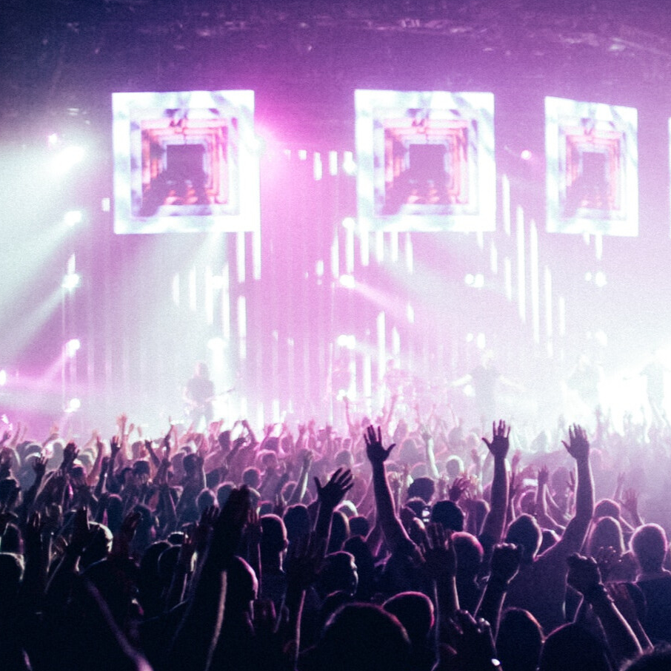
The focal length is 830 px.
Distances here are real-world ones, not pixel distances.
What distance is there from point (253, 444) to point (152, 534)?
222 cm

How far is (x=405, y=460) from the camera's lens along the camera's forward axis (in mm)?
6336

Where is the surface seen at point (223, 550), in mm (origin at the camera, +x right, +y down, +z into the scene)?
(-287, 551, 2066)

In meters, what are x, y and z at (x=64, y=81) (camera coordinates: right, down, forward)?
(-4.11, -3.84, 12.62)

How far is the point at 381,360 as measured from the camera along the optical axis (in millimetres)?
14416

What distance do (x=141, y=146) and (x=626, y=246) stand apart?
29.2ft

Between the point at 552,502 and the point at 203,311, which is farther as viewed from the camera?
the point at 203,311

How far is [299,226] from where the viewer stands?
46.8 ft

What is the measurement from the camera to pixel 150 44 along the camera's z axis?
12.3 m

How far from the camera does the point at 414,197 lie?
37.4ft

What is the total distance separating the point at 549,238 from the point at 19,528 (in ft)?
43.2

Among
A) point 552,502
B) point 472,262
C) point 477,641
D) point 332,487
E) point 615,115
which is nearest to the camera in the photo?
point 477,641

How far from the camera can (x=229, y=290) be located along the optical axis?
46.5ft

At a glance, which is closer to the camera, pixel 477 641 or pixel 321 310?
pixel 477 641

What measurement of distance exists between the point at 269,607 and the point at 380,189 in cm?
1000

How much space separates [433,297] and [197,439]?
861cm

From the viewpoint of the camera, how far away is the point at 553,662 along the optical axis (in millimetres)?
1758

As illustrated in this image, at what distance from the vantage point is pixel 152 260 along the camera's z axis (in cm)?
1406

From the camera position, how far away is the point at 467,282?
14.7 m

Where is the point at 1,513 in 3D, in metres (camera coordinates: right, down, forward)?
(-1.10, 0.58, 2.63)

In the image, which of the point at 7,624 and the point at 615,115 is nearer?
the point at 7,624

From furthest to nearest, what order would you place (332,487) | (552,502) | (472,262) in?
(472,262), (552,502), (332,487)

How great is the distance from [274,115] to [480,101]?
11.1ft
